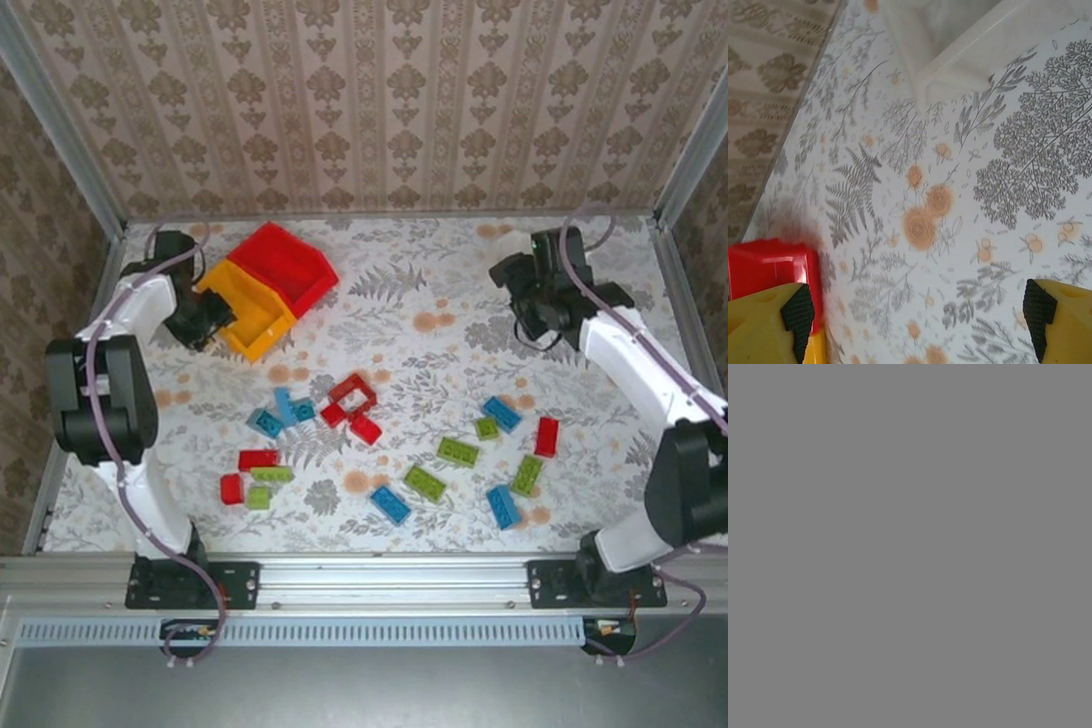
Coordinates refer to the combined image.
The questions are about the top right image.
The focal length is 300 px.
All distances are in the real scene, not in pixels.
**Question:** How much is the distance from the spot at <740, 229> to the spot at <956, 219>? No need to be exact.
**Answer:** About 58 centimetres.

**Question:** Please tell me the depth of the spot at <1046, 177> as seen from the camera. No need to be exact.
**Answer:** About 23 centimetres.

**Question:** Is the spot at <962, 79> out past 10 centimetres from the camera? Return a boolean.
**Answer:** True

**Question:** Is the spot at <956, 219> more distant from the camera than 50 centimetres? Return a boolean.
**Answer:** False

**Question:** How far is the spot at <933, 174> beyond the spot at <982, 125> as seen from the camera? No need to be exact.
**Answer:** About 4 centimetres.

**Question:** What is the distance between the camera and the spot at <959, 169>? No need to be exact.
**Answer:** About 28 centimetres.

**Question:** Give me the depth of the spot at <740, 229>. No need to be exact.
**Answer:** About 67 centimetres.

